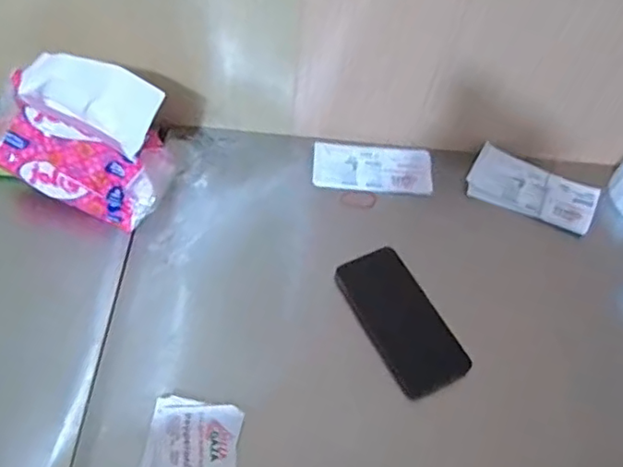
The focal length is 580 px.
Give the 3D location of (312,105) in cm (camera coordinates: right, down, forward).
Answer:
(0.1, -16.0, 73.5)

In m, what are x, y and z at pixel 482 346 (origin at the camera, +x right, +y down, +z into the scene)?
(0.197, 0.131, 0.671)

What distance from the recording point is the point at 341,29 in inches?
25.59

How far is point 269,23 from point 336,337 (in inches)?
14.02

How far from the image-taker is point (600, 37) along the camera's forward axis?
0.650 m

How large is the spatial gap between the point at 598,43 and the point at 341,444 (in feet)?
1.709

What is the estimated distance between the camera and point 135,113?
23.74 inches

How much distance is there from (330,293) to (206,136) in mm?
279

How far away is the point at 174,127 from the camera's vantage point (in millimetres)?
764

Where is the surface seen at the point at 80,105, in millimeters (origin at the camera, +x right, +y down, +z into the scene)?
(-247, -137, 618)

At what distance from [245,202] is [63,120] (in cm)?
22.4

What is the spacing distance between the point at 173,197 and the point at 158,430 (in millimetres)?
288

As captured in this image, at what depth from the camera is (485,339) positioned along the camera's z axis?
67.0 centimetres

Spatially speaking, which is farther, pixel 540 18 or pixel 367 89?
pixel 367 89

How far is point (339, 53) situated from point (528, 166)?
0.973 feet

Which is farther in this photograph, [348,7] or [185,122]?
[185,122]

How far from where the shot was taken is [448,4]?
1.999ft

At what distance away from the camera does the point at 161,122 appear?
0.755 meters

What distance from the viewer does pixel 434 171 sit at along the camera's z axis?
765mm

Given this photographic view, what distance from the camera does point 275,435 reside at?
0.619 meters
